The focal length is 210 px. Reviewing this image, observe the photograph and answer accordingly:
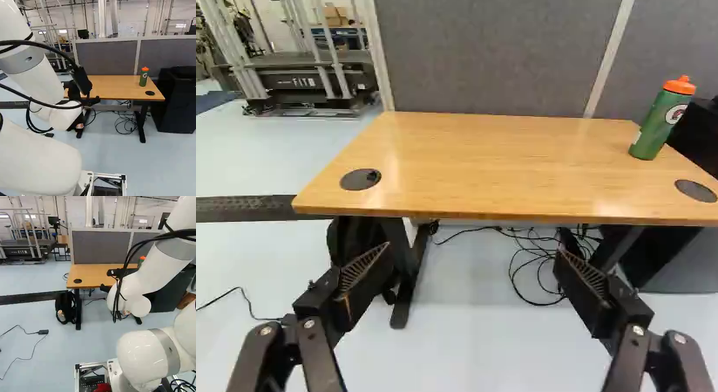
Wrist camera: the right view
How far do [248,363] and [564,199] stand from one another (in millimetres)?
497

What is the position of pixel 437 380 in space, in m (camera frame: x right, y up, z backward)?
(-0.073, -0.660, -0.718)

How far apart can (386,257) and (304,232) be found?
55.81 inches

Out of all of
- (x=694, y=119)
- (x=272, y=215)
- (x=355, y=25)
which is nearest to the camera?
(x=694, y=119)

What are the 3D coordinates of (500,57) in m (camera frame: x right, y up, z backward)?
(0.162, 0.513, -0.779)

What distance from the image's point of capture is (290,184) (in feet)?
5.536

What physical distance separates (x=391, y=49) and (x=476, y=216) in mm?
738

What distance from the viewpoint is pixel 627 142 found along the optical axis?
2.202 feet

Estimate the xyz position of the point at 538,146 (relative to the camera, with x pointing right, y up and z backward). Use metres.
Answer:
(0.256, 0.156, -0.647)

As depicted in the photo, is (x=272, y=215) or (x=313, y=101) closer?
(x=272, y=215)

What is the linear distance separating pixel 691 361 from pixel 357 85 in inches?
123.46

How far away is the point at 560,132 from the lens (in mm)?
725

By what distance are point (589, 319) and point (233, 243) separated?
1794 mm

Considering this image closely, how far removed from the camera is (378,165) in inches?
22.23

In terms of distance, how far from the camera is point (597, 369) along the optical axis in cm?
70.4

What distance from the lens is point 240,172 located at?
1843 mm

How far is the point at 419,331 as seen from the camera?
2.778 feet

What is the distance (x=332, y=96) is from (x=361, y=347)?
8.996 feet

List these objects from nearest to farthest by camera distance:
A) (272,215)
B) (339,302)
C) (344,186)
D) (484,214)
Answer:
(339,302) < (484,214) < (344,186) < (272,215)

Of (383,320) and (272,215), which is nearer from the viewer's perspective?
(383,320)

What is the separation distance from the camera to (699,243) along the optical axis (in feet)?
2.313

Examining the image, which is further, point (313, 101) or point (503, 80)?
point (313, 101)

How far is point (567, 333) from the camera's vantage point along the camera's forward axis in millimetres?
805
